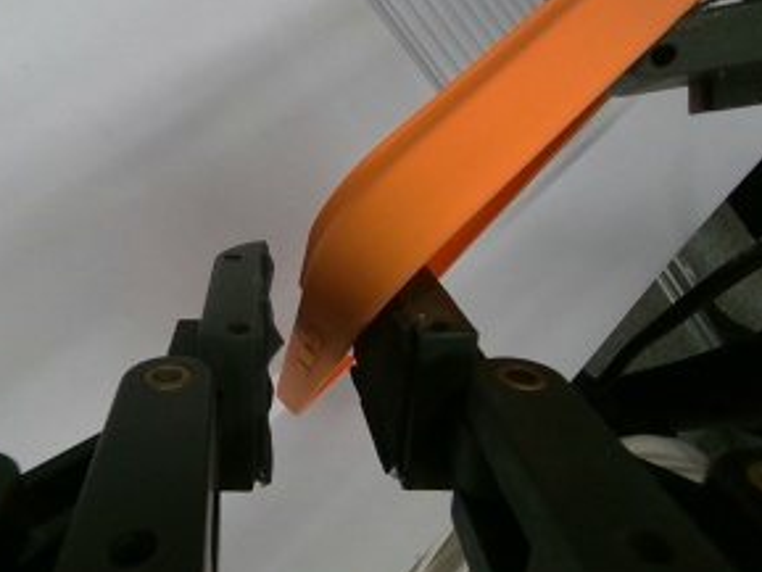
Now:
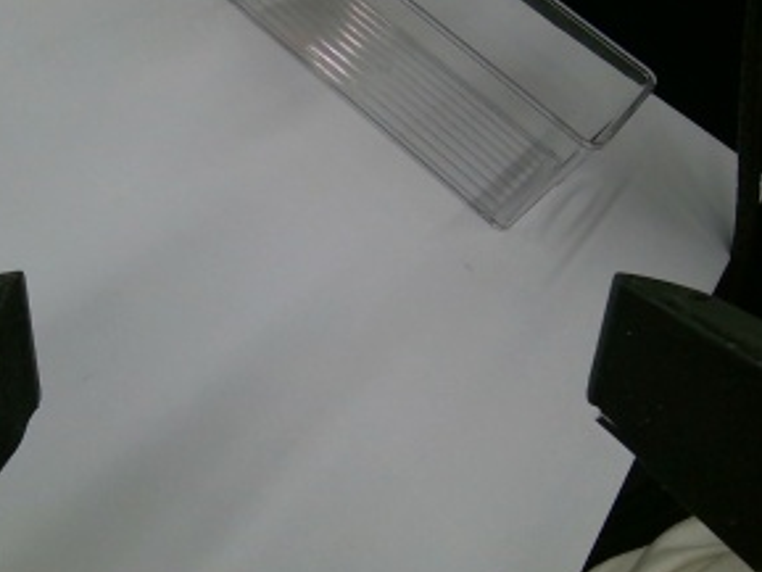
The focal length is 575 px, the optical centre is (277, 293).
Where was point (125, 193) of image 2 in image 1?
[31, 60]
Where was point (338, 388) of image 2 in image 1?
hidden
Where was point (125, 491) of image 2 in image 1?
[12, 414]
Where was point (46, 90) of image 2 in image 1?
out of view
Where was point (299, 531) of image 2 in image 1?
hidden
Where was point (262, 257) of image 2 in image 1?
[191, 156]
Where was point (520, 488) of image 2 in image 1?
hidden
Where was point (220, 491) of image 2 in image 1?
hidden
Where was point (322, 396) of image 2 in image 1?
hidden
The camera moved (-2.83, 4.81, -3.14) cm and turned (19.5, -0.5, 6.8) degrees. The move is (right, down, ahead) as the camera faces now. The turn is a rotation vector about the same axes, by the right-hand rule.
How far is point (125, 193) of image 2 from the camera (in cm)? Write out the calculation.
Match in image 1: (31, 60)
Lens distortion: small
Corrected for the turn = (31, 60) rotated by (-19.5, 0.5, -6.8) degrees = (40, 295)
Shift in y = 295 - 193 = 102 px
Pixels from centre = 295 - 293 = 2 px
Depth = (focal length * move down - pixels from centre * move ahead) / shift = (575 * 4.81 - 2 * (-3.14)) / 102 = (2765.75 - (-6.28)) / 102 = 2772.03 / 102 = 27.2 cm
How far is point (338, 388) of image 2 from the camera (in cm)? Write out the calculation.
Match in image 1: hidden, so can't triangulate
Depth: about 25.4 cm
